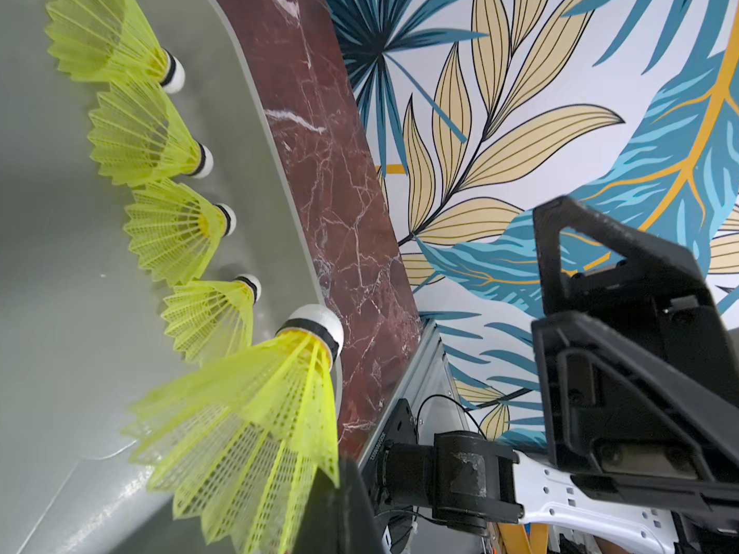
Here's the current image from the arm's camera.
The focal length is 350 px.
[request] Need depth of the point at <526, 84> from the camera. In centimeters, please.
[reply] 52.7
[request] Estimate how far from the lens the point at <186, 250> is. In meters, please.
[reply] 0.250
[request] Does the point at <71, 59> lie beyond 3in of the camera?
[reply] Yes
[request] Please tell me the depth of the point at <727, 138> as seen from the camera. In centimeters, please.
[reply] 47.1
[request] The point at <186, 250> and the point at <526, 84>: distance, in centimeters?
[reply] 51.4
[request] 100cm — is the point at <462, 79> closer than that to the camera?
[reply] Yes
